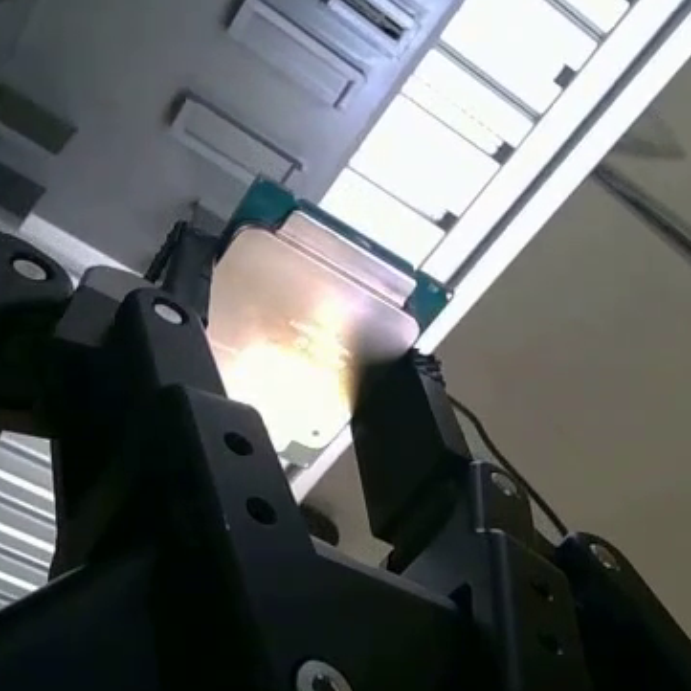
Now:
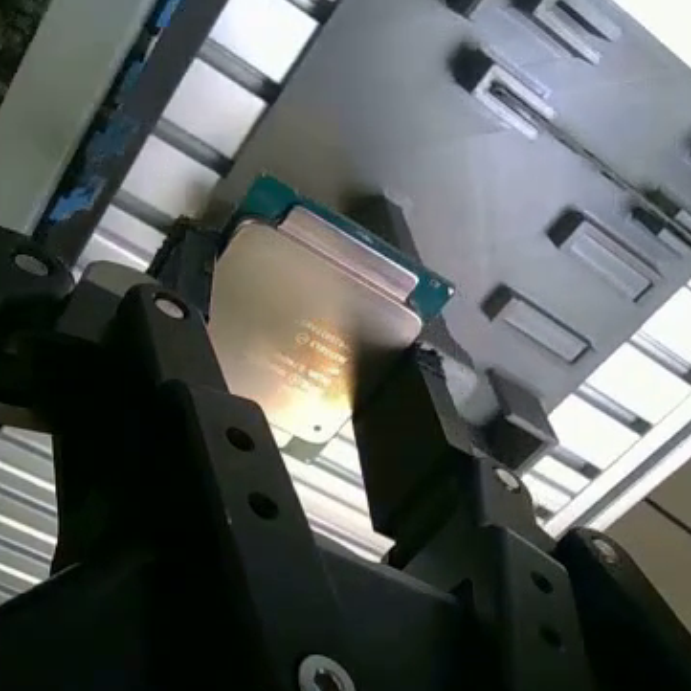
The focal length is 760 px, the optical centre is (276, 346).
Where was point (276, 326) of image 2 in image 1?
moved
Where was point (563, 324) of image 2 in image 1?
[265, 141]
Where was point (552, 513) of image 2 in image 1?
hidden
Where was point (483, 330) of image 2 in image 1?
[175, 149]
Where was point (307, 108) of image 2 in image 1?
out of view
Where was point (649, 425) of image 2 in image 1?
hidden
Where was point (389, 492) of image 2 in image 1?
on the gripper
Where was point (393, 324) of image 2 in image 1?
moved
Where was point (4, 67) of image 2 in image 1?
out of view
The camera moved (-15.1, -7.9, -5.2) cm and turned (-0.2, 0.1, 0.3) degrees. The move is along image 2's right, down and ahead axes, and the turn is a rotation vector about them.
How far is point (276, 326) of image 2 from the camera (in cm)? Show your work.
Match in image 1: it moved, so can't triangulate
Depth by eye ≈ 14.4 cm
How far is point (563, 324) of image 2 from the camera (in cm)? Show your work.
Match in image 1: (265, 141)
Lens distortion: small
With the camera's turn undone = (265, 141) rotated by (0.2, -0.1, -0.3) degrees = (263, 138)
Disparity in x = 263 - 563 = -300 px
Pixels from centre = 263 - 276 = -13 px
Depth = (focal length × move right - pixels from centre × move ahead) / disparity = (760 × (-15.1) - (-13) × (-5.2)) / (-300) = (-11476 - 67.6) / (-300) = -11543.6 / (-300) = 38.5 cm
